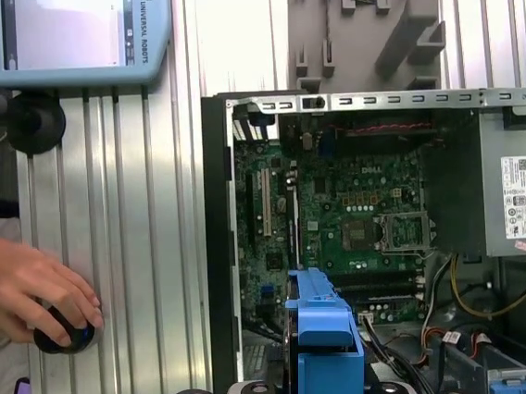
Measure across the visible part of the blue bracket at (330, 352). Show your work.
True size: about 2.2 cm
Edge pixels: (297, 356), (362, 350)
Apparent size = sqrt((362 - 297)^2 + (356 - 350)^2) = 65 px
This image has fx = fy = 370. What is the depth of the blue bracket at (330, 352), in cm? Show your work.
Depth = focal length * true size / apparent size = 370 * 2.2 / 65 = 12.5 cm
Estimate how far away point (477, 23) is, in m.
0.513
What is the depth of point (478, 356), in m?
0.407
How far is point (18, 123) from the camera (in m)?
0.462
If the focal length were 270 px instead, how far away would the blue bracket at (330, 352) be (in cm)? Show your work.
Depth = focal length * true size / apparent size = 270 * 2.2 / 65 = 9.1 cm
